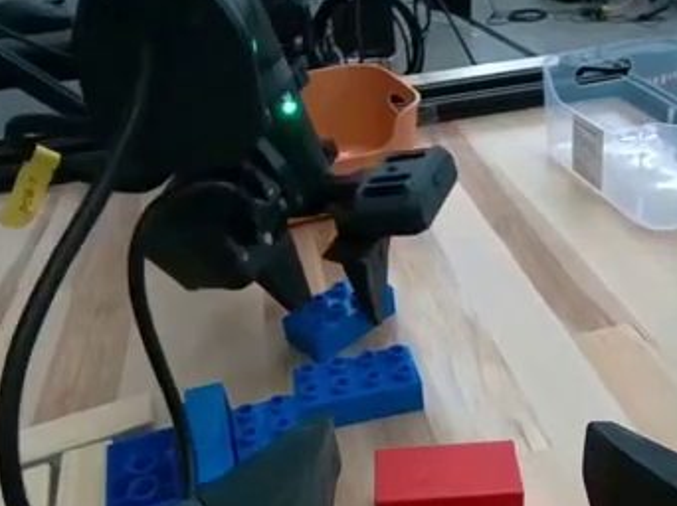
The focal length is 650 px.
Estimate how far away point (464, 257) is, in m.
0.461
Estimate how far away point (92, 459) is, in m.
0.331
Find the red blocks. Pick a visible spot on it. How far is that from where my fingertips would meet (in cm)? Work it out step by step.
Where the fingertips would meet: at (474, 449), depth ≈ 10.9 cm
Red blocks: at (448, 495), depth ≈ 25.8 cm
Forward = object depth − fingertip depth = 25.8 − 10.9 = 14.9 cm
Right of the fingertips ≈ 0.4 cm
Down from the fingertips ≈ 4.3 cm
Total distance = √(forward² + right² + down²) = √(14.9² + 0.4² + 4.3²) = 15.5 cm
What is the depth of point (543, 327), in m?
0.390
